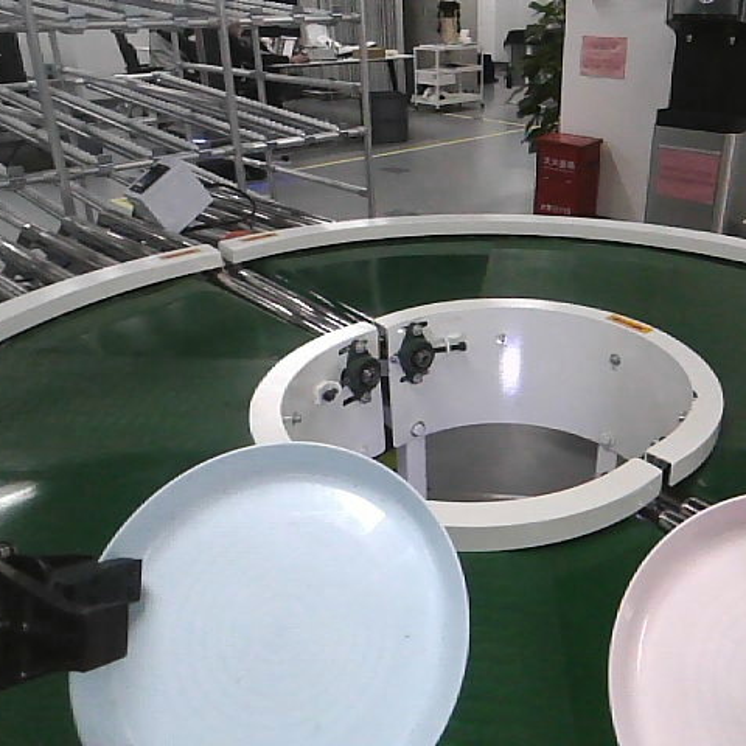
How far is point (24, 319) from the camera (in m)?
1.27
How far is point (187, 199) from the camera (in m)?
1.97
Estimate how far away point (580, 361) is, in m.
1.29
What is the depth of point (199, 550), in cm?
39.7
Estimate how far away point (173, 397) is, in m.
1.09
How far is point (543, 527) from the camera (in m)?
0.78
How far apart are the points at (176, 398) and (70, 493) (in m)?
0.23
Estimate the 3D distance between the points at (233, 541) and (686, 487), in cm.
63.1
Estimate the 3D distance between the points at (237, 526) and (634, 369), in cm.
89.5
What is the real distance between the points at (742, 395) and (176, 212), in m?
1.50
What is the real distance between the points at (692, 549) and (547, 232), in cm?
141.8
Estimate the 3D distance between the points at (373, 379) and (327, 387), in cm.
8.5
